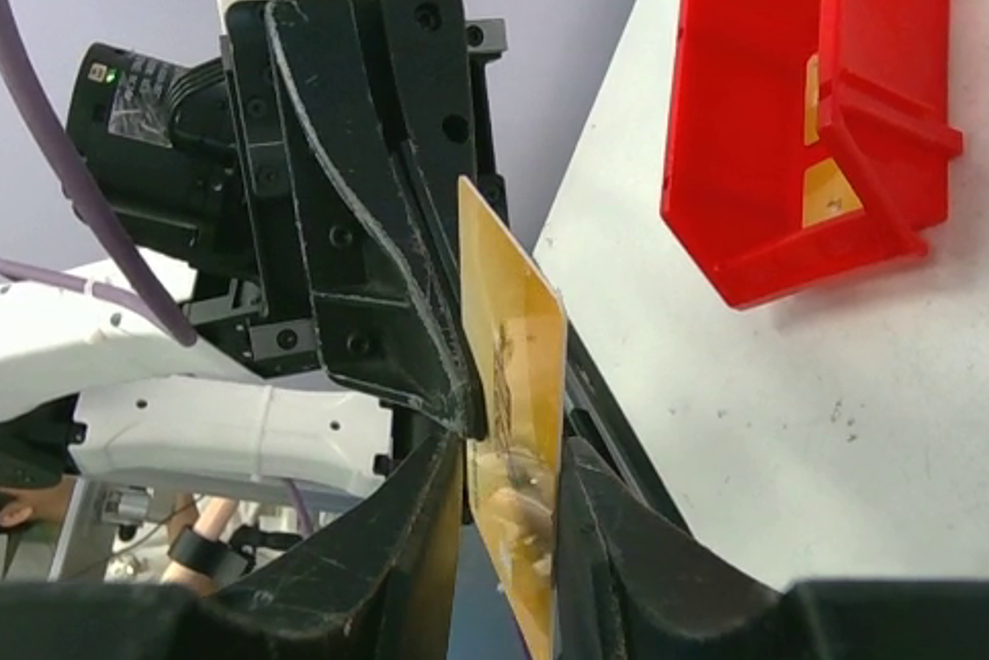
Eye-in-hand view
How far are you from the red bin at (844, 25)? Measure from the fingertips.
A. 54.7 centimeters
B. 18.3 centimeters
C. 37.9 centimeters
D. 26.3 centimeters

D

gap between jaw tips and the gold credit card?
A. 1.7 centimeters
B. 2.9 centimeters

B

